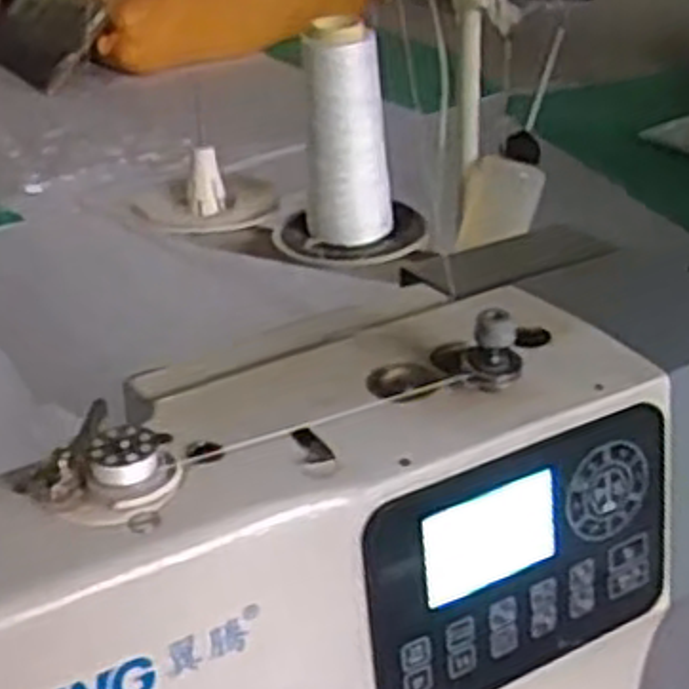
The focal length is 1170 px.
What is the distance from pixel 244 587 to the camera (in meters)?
0.42

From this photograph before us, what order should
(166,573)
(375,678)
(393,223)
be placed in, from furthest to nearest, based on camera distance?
(393,223) → (375,678) → (166,573)

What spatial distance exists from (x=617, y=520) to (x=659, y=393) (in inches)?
2.27

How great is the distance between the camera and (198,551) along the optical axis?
1.340 ft

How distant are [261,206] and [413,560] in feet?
1.89

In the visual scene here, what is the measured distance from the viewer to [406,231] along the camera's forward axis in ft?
3.05

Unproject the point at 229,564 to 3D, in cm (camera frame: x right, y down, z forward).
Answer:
(-4.0, 7.7, 41.7)

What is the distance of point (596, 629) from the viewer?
522mm

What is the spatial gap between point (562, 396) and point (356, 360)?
88 millimetres

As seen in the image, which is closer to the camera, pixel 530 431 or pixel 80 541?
pixel 80 541

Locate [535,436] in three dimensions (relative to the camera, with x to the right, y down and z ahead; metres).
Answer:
(0.076, 0.036, 0.462)

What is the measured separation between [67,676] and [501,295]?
27.2 cm

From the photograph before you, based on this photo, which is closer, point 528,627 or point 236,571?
point 236,571

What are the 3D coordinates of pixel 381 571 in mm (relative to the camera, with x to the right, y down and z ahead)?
(14, 85, 445)

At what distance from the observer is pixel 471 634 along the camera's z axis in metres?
0.47

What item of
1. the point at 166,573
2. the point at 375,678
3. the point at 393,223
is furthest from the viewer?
the point at 393,223

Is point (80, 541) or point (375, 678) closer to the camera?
point (80, 541)

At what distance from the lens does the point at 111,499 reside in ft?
1.38

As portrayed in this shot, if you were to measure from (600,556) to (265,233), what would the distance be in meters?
0.53

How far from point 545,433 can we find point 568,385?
0.108 feet

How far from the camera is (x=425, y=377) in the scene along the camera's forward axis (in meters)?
0.49

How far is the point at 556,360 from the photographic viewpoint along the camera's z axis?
500 mm

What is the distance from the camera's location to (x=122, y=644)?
40.4 centimetres
